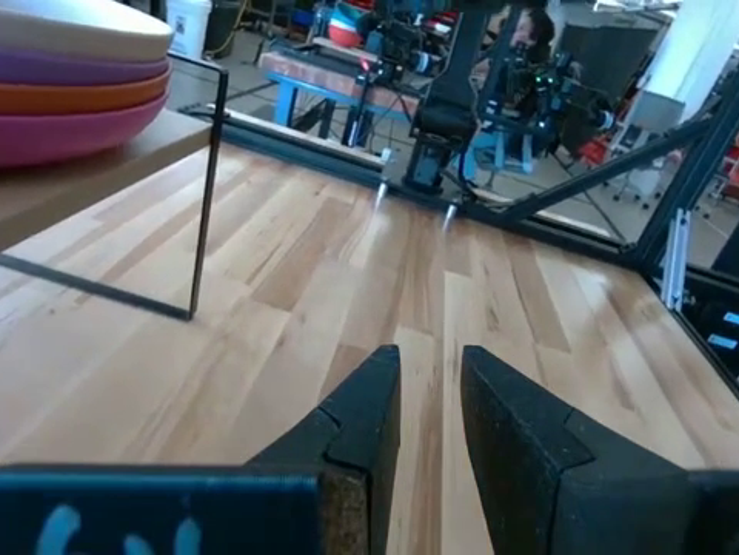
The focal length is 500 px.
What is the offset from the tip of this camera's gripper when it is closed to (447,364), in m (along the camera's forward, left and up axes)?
(0.302, -0.050, -0.052)

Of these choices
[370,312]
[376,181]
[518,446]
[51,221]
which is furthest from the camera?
[376,181]

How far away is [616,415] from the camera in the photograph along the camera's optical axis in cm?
41.1

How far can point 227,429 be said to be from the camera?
11.72 inches

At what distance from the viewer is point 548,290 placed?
60.3 centimetres

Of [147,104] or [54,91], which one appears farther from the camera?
[147,104]

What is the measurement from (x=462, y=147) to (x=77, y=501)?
729 millimetres

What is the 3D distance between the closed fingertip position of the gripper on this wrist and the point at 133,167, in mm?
180

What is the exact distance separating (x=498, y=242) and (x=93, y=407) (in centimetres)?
54.4

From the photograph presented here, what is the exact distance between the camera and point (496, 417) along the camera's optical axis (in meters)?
0.08

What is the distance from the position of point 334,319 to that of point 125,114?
259 millimetres

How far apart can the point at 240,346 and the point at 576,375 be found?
29.8 centimetres

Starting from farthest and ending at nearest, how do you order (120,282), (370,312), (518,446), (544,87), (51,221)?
1. (544,87)
2. (370,312)
3. (120,282)
4. (51,221)
5. (518,446)

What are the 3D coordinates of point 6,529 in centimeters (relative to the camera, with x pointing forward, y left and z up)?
(3.5, 2.5, -1.8)

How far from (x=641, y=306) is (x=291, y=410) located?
1.706 feet

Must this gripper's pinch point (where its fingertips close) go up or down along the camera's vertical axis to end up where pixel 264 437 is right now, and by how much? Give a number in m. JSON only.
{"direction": "down", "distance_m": 0.075}

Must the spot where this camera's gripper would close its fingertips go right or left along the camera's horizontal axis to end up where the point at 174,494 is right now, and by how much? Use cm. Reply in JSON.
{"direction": "left", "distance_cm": 2.8}

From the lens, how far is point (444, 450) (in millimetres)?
326

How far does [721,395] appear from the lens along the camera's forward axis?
486 mm

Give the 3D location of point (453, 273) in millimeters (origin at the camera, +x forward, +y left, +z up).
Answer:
(567, -96, 4)

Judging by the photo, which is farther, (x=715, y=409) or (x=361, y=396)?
(x=715, y=409)

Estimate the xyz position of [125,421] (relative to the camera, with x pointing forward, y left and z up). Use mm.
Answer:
(284, 137, -81)

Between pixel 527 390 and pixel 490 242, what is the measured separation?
2.058 ft

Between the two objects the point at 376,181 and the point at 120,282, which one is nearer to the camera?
the point at 120,282

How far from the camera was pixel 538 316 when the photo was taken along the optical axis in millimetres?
532

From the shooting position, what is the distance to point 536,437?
0.07m

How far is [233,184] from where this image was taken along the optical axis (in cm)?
61.9
